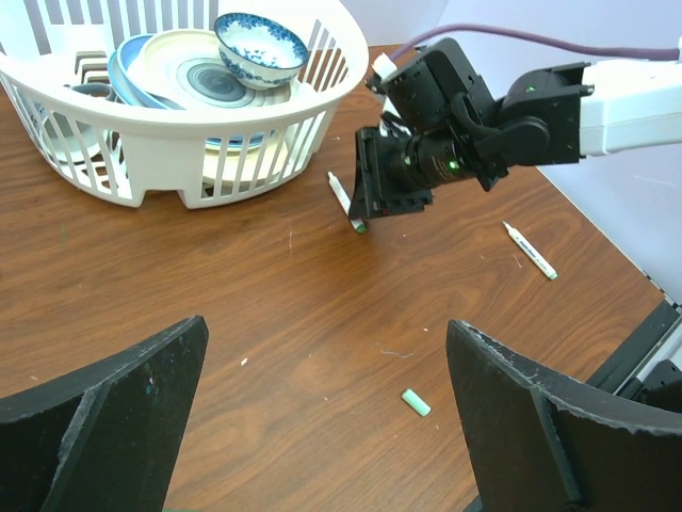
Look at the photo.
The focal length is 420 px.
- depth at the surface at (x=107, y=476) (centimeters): 8.6
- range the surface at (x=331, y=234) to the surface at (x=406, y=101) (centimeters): 21.4
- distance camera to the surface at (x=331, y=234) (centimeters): 53.2
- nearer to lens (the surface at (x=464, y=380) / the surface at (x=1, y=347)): surface at (x=464, y=380)
